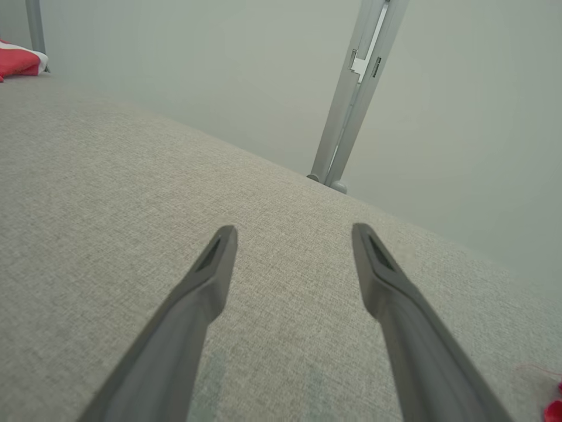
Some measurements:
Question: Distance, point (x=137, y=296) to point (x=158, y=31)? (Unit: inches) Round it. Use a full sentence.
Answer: Between point (x=137, y=296) and point (x=158, y=31), the distance is 30 inches.

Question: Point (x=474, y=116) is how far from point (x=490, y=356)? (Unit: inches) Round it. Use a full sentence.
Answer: distance from point (x=490, y=356) to point (x=474, y=116) is roughly 18 inches

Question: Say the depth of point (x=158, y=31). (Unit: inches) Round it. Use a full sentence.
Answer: In camera coordinates, point (x=158, y=31) has a depth of 28 inches.

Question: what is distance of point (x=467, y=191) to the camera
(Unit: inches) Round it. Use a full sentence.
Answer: Measured from the camera, point (x=467, y=191) is 22 inches away.

